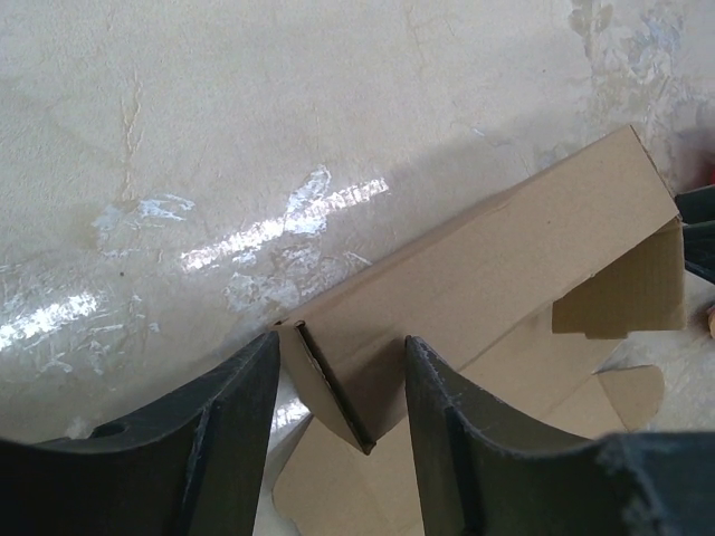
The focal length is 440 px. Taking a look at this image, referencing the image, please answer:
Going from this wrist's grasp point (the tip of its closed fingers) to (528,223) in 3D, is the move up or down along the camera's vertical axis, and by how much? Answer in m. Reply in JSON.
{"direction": "up", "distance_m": 0.043}

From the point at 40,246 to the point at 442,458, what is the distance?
20.0 cm

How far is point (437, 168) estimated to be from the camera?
0.265m

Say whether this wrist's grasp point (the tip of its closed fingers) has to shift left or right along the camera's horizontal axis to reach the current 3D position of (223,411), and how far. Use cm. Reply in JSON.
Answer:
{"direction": "left", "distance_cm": 2.0}

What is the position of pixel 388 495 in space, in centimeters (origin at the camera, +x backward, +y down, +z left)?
(-24.0, 12.4, -1.3)

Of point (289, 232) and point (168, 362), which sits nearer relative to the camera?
point (168, 362)

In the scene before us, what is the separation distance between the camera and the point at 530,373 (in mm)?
280

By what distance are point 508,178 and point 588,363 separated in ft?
0.455

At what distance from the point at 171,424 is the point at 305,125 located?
0.195 meters

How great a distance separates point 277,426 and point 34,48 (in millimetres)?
211

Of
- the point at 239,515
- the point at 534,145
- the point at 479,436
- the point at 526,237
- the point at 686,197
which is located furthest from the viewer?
the point at 534,145

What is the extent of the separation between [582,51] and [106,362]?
1.185 feet

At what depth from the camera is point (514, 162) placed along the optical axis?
286 mm

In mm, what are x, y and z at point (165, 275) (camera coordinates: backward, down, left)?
(-210, 2, 96)

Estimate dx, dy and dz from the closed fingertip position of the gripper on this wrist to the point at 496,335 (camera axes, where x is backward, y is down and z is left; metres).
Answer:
(-0.013, -0.001, -0.057)

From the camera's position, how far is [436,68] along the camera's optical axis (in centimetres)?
26.9

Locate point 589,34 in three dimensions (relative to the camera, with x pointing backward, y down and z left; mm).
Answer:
(-316, -175, -165)

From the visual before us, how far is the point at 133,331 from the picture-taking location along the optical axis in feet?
0.668

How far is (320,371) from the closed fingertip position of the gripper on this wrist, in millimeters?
12

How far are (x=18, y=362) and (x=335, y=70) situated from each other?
8.35 inches

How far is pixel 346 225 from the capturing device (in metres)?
0.243

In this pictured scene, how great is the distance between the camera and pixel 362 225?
0.809 feet

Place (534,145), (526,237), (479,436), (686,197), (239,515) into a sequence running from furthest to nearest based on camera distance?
1. (534,145)
2. (686,197)
3. (526,237)
4. (239,515)
5. (479,436)

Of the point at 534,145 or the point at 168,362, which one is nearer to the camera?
the point at 168,362

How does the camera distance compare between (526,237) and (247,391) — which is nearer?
(247,391)

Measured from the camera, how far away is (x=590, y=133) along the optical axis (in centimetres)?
31.1

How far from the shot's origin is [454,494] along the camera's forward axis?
0.071 m
